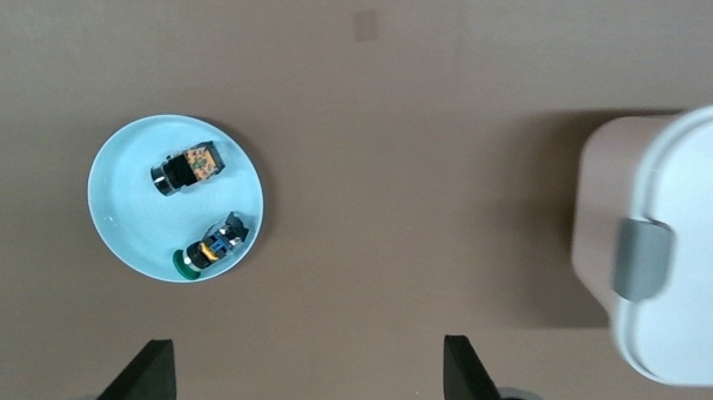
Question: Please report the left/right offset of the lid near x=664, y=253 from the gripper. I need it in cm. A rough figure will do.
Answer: 26 centimeters to the right

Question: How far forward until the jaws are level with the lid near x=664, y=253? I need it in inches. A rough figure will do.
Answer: 7 inches

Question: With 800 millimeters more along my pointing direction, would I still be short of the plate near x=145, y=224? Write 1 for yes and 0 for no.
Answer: 0

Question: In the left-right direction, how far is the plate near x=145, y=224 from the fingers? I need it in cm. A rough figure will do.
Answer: 21 centimeters to the left

